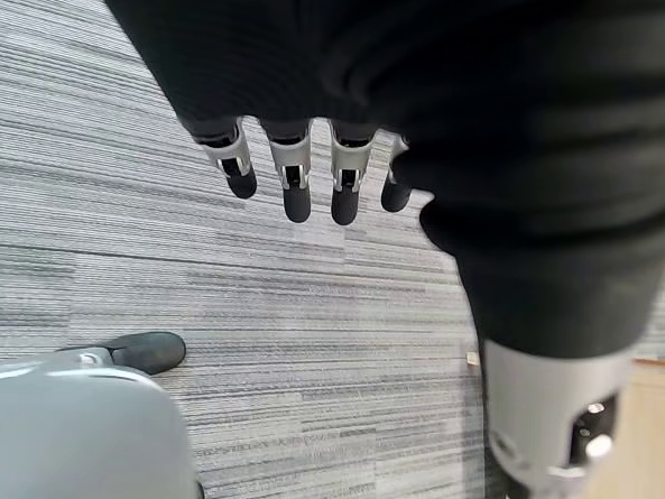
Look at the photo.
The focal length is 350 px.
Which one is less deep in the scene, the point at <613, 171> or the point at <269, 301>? The point at <613, 171>
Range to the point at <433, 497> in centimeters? 68.1 cm
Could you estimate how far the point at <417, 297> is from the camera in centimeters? 72.5 cm
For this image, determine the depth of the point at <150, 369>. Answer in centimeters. 47.3 cm
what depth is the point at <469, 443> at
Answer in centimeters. 74.4 cm
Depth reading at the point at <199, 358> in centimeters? 52.4 cm
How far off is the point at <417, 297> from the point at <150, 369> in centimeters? 50.1 cm
